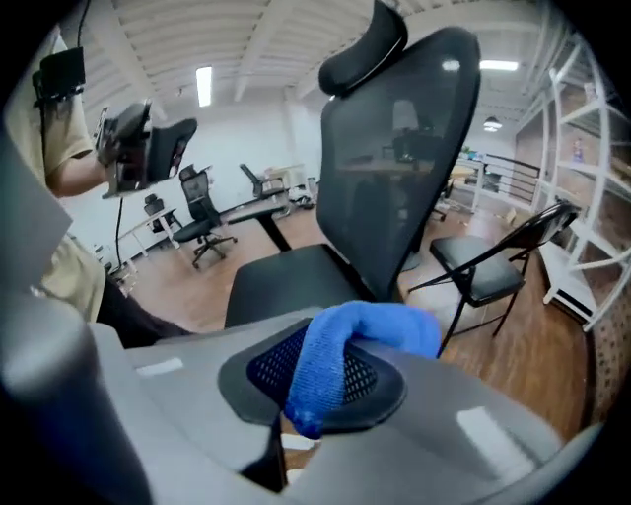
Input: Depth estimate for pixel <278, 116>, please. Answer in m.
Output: It's roughly 3.072 m from the lens.
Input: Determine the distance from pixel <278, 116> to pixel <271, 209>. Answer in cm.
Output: About 420.0 cm apart.
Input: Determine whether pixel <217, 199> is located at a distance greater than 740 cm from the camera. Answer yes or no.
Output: no
